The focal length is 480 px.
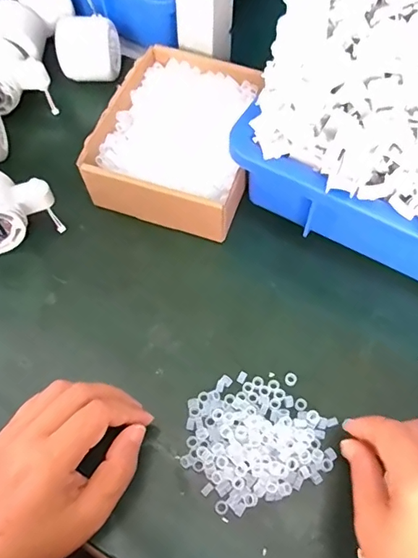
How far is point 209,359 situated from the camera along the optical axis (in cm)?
38.2

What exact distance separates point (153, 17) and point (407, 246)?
1.119 ft

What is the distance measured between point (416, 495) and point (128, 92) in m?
0.412

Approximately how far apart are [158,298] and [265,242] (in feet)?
0.362

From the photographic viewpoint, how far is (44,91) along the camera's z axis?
1.646 feet

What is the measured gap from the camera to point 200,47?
0.480 meters

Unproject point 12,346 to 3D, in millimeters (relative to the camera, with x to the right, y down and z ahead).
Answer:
(-156, 54, 389)

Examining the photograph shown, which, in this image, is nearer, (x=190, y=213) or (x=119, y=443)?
(x=119, y=443)

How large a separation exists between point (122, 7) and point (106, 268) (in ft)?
0.947

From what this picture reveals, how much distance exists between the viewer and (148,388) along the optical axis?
369mm

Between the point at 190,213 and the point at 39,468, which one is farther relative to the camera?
the point at 190,213

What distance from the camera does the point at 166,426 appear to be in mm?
354

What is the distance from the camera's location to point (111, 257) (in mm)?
431

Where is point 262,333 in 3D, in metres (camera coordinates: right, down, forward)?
(0.045, 0.046, 0.394)

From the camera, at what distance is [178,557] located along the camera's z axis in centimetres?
31.4

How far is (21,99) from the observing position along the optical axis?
509 mm

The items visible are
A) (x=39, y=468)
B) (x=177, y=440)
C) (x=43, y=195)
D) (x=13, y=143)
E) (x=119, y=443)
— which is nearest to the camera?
(x=39, y=468)

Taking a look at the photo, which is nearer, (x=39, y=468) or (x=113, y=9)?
(x=39, y=468)

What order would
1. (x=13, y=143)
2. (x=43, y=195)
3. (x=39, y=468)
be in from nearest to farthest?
(x=39, y=468), (x=43, y=195), (x=13, y=143)

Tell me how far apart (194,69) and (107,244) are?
19.5cm

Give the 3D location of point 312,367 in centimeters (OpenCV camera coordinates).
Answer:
(8.4, 7.2, 37.6)

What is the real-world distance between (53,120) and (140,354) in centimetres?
29.1

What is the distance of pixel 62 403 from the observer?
30.9 cm
